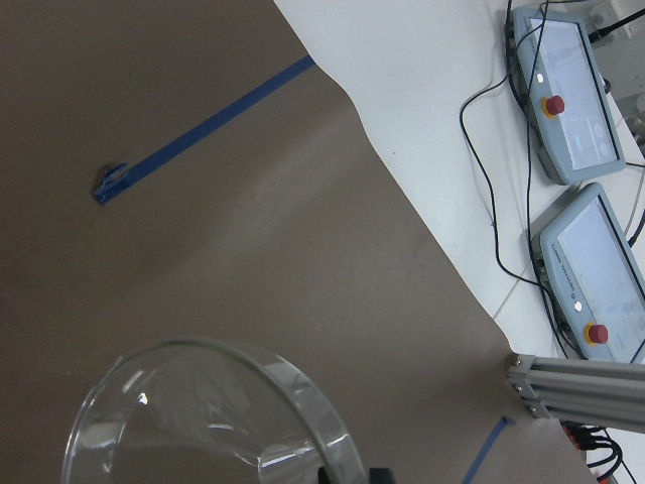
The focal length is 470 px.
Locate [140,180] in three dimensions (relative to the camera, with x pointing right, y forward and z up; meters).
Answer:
(-0.124, 0.319, 0.043)

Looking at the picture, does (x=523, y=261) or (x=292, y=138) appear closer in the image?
(x=292, y=138)

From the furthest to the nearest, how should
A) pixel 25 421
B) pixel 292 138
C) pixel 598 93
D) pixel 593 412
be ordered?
1. pixel 598 93
2. pixel 593 412
3. pixel 292 138
4. pixel 25 421

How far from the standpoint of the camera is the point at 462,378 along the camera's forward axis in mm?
448

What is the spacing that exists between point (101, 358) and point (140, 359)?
5.1cm

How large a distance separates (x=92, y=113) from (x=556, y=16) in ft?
2.49

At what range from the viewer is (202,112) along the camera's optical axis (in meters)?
0.35

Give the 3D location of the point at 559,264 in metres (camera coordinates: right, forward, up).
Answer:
(0.344, 0.678, -0.030)

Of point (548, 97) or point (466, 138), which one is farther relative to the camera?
point (548, 97)

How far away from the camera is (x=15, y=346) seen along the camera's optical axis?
0.887 ft

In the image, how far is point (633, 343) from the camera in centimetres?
75.1

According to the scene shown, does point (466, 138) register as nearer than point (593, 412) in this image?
No

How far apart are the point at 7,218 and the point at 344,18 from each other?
1.433 ft

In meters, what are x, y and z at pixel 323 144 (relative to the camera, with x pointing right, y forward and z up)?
(0.000, 0.400, 0.085)

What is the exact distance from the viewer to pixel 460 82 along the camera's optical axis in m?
0.66

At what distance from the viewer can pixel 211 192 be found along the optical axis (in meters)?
0.34

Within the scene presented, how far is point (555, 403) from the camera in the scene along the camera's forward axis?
455 mm

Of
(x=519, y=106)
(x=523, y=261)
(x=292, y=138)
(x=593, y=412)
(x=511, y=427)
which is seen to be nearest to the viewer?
(x=292, y=138)

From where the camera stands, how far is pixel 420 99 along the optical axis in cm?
61.4

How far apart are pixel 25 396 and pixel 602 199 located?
0.81 meters

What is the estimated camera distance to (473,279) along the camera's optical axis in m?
0.62

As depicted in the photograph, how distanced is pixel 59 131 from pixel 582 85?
799 millimetres

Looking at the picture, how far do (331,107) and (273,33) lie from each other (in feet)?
0.25
